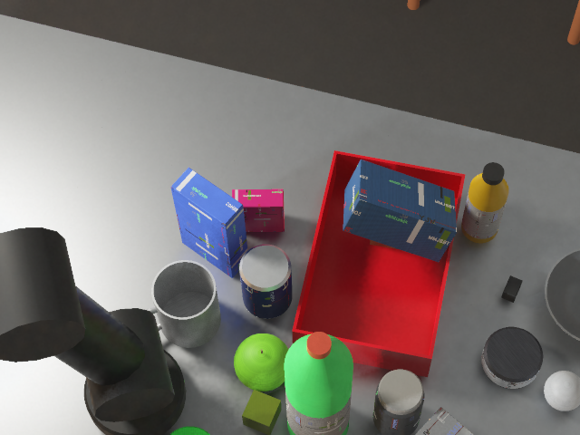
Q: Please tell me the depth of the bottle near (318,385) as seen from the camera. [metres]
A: 1.6 meters
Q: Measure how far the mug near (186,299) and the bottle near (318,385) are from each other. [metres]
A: 0.4 meters
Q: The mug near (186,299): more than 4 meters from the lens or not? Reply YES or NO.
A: NO
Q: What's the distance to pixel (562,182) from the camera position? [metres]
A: 2.0 meters
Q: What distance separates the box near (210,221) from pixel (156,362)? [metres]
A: 0.2 meters
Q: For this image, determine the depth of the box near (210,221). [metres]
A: 1.8 meters
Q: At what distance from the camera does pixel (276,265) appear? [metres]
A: 1.9 meters
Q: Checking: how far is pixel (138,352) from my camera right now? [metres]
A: 1.7 meters
